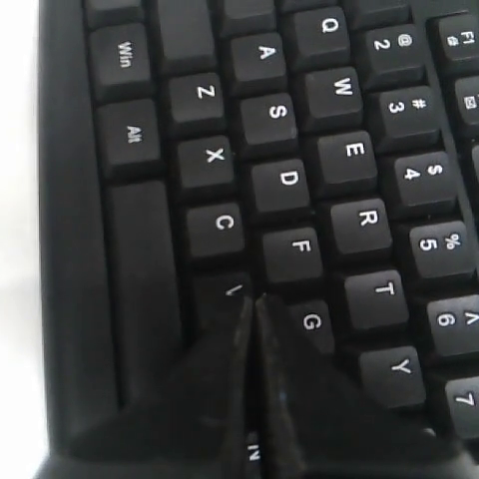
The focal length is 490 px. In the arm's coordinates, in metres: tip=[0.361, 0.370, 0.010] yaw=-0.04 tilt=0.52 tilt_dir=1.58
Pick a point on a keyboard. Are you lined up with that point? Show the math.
Keyboard: pixel (277, 111)
Where the gripper would land: (253, 356)
Offset right in the picture ≈ 0.005 m
Offset up in the picture ≈ 0.065 m
Picture right, in the arm's axes = (cos(yaw), sin(yaw)) = (cos(-0.04), sin(-0.04)) = (0.999, -0.040)
Picture up, in the arm's axes = (-sin(yaw), cos(yaw)) = (0.040, 0.999)
Move = offset right × picture right + offset up × picture up = 0.005 × (0.999, -0.040) + 0.065 × (0.040, 0.999) = (0.008, 0.065) m
Goal = tip + move = (0.361, 0.370) + (0.008, 0.065) = (0.369, 0.435) m
Distance to move = √(0.008² + 0.065²) = 0.065 m
Lined up (within 0.02 m)? 0.065 ≥ 0.02, so no
